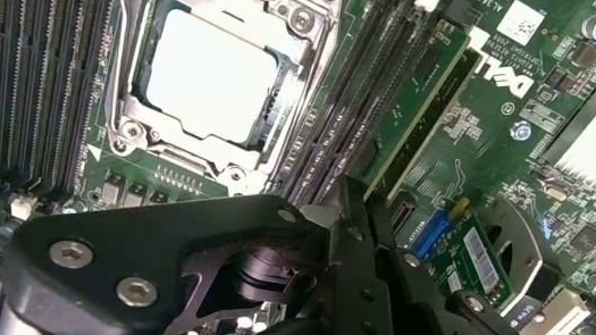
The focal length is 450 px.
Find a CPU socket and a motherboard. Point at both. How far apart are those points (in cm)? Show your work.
CPU socket: pixel (225, 50), depth ≈ 16.7 cm
Motherboard: pixel (502, 95), depth ≈ 17.8 cm
Gap in the image plane ≈ 10.9 cm
Depth gap = 17.8 - 16.7 = 1.1 cm
Distance = √(gap in the image plane² + depth gap²) = √(10.9² + 1.1²) = 11.0 cm
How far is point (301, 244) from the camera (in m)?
0.117
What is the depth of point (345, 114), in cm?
18.3
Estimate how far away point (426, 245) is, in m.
0.205
